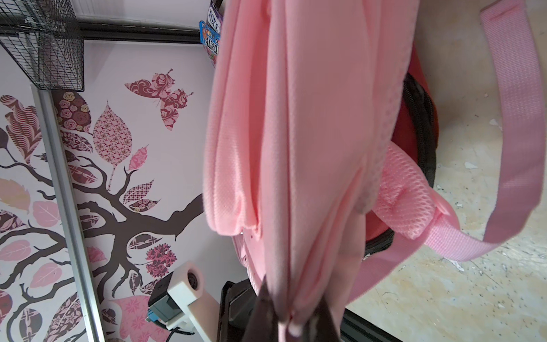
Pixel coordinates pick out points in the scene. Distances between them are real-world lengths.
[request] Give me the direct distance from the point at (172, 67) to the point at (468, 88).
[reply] about 78.7 centimeters
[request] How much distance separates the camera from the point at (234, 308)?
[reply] about 27.8 centimeters
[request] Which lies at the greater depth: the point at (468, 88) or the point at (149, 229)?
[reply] the point at (149, 229)
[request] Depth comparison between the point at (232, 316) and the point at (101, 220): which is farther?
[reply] the point at (101, 220)
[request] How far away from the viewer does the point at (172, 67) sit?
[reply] about 75.7 centimeters
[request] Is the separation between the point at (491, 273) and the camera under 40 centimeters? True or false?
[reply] true
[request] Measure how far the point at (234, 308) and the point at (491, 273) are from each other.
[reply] about 27.0 centimeters
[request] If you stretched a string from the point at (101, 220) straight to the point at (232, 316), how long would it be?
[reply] about 57.4 centimeters
